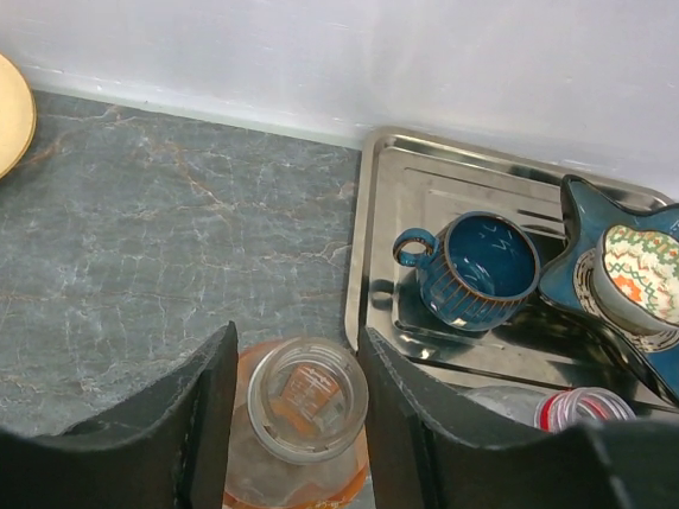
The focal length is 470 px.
[request] Using screen coordinates where y increases downward, is the dy needed to move a cursor from the glazed blue cup to the orange-liquid bottle at (297, 457) positive or negative?
[reply] positive
[request] To make the glazed blue cup bump the orange-liquid bottle at (297, 457) by a sideways shove, should the shove go rightward or leftward, as the camera sees it?
[reply] leftward
[request] Right or left: which direction should I push the glazed blue cup to close its gap with the photo's centre line?
[reply] left
[request] If the picture were flipped upside down, would the orange-liquid bottle at (297, 457) be below the glazed blue cup?
[reply] no
